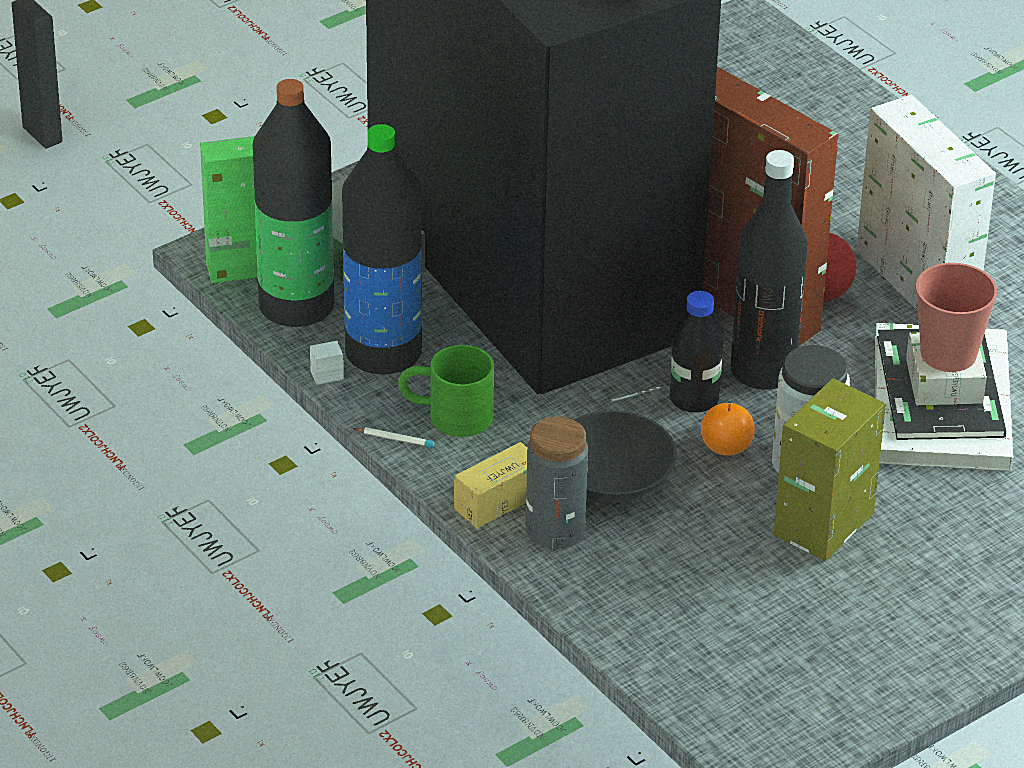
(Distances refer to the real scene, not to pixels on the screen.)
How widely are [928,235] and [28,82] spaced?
2.00 metres

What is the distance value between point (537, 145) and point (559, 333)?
26.5cm

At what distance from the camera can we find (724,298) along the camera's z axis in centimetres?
427.0

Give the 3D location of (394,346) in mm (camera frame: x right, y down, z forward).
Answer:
(-133, -42, 4166)

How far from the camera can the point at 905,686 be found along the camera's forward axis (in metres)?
3.83

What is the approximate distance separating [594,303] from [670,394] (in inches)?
5.48

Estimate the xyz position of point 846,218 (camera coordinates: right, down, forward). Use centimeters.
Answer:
(40.2, -19.9, 442.0)

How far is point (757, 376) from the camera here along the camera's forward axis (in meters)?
4.17

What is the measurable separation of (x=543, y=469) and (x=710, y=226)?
46.8 cm

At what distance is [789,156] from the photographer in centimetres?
401.4

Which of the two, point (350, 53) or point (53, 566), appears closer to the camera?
point (53, 566)

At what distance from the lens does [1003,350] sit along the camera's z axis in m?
4.21

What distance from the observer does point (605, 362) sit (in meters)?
4.19

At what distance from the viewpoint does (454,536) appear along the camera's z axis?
3994 mm

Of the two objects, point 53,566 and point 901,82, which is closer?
point 53,566

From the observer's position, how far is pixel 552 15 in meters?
3.90

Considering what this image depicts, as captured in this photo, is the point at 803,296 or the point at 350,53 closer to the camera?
the point at 803,296
